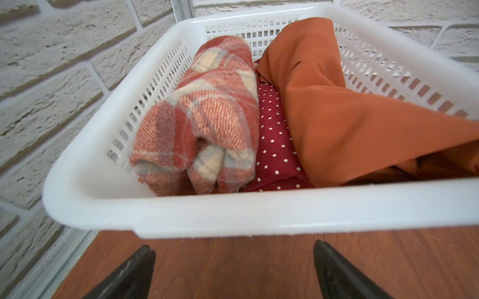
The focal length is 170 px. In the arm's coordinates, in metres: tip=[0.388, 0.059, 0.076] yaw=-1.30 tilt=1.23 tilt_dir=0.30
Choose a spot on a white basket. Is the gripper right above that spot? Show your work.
White basket: at (233, 215)
Where the gripper would land: (236, 248)
Error right in the picture ≈ 0.001 m
Error up in the picture ≈ 0.007 m
Picture right, in the arm's axes = (cos(yaw), sin(yaw)) = (cos(-1.30), sin(-1.30)) = (0.267, -0.964)
Picture up, in the arm's axes = (-sin(yaw), cos(yaw)) = (0.964, 0.267)
Move = error right · picture right + error up · picture up = 0.001 · (0.267, -0.964) + 0.007 · (0.964, 0.267) = (0.007, 0.001) m
New position = tip + move = (0.388, 0.059) + (0.007, 0.001) = (0.395, 0.060) m
Length of the move = √(0.007² + 0.001²) = 0.007 m
Lined up (within 0.02 m)? 0.007 < 0.02, so yes
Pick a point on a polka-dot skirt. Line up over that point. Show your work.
Polka-dot skirt: at (272, 135)
Where the gripper would land: (236, 248)
Error right in the picture ≈ 0.037 m
Error up in the picture ≈ 0.099 m
Picture right, in the arm's axes = (cos(yaw), sin(yaw)) = (cos(-1.30), sin(-1.30)) = (0.267, -0.964)
Picture up, in the arm's axes = (-sin(yaw), cos(yaw)) = (0.964, 0.267)
Move = error right · picture right + error up · picture up = 0.037 · (0.267, -0.964) + 0.099 · (0.964, 0.267) = (0.105, -0.009) m
New position = tip + move = (0.388, 0.059) + (0.105, -0.009) = (0.493, 0.050) m
Length of the move = √(0.105² + (-0.009)²) = 0.105 m
Lined up already (within 0.02 m)? 0.105 ≥ 0.02, so no
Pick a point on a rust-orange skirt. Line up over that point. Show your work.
Rust-orange skirt: at (350, 116)
Where the gripper would land: (236, 248)
Error right in the picture ≈ 0.082 m
Error up in the picture ≈ 0.066 m
Picture right, in the arm's axes = (cos(yaw), sin(yaw)) = (cos(-1.30), sin(-1.30)) = (0.267, -0.964)
Picture up, in the arm's axes = (-sin(yaw), cos(yaw)) = (0.964, 0.267)
Move = error right · picture right + error up · picture up = 0.082 · (0.267, -0.964) + 0.066 · (0.964, 0.267) = (0.086, -0.061) m
New position = tip + move = (0.388, 0.059) + (0.086, -0.061) = (0.474, -0.002) m
Length of the move = √(0.086² + (-0.061)²) = 0.105 m
Lined up already (within 0.02 m)? 0.105 ≥ 0.02, so no
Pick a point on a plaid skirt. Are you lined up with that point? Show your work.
Plaid skirt: at (207, 116)
Where the gripper would land: (236, 248)
Error right in the picture ≈ -0.014 m
Error up in the picture ≈ 0.061 m
Picture right, in the arm's axes = (cos(yaw), sin(yaw)) = (cos(-1.30), sin(-1.30)) = (0.267, -0.964)
Picture up, in the arm's axes = (-sin(yaw), cos(yaw)) = (0.964, 0.267)
Move = error right · picture right + error up · picture up = -0.014 · (0.267, -0.964) + 0.061 · (0.964, 0.267) = (0.055, 0.030) m
New position = tip + move = (0.388, 0.059) + (0.055, 0.030) = (0.443, 0.089) m
Length of the move = √(0.055² + 0.030²) = 0.063 m
Lined up (within 0.02 m)? 0.063 ≥ 0.02, so no
